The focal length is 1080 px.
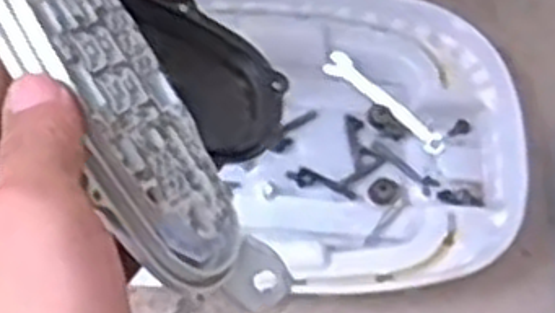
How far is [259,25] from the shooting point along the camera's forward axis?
880 millimetres

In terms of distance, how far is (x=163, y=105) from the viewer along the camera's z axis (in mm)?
308

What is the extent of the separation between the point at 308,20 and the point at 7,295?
686mm

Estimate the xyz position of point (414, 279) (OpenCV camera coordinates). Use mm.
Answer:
(95, 86, 771)

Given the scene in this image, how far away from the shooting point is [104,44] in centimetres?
29.9

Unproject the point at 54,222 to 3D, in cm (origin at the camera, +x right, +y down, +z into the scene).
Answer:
(-4.7, 1.4, 22.3)

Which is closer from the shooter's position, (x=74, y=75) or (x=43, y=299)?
(x=43, y=299)

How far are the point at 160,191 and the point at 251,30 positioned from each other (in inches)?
23.74

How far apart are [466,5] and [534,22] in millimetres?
60

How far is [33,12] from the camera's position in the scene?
0.924 feet

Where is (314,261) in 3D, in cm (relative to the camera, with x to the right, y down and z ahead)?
(2.6, 7.5, 78.0)

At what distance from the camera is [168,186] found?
0.955 ft

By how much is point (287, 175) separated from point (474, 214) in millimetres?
141

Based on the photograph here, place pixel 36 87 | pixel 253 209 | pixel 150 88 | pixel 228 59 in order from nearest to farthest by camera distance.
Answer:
pixel 36 87 → pixel 150 88 → pixel 228 59 → pixel 253 209

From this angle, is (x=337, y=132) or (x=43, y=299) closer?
(x=43, y=299)

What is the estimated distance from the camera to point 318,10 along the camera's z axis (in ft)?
2.908

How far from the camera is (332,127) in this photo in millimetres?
859

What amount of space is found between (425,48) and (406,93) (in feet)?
0.131

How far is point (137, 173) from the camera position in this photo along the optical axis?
284 mm

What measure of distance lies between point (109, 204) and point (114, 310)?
57 millimetres

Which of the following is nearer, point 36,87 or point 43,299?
point 43,299

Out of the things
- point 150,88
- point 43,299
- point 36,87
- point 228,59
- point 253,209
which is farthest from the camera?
point 253,209

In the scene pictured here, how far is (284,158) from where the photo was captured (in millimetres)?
840
